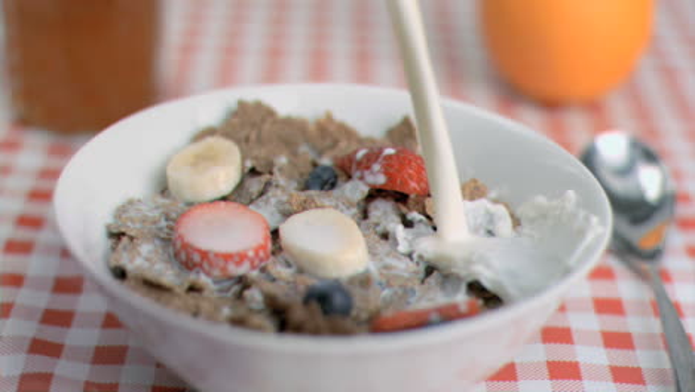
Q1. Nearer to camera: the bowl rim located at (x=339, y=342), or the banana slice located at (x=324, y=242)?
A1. The bowl rim.

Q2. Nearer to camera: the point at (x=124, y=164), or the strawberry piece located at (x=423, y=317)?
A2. The strawberry piece located at (x=423, y=317).

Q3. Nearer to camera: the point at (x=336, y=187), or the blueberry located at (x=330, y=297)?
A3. The blueberry located at (x=330, y=297).

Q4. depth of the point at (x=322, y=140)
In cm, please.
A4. 44.4 cm.

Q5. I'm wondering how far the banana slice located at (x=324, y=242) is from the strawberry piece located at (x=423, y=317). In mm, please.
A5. 45 mm.

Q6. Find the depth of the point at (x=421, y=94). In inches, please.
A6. 14.6 in.

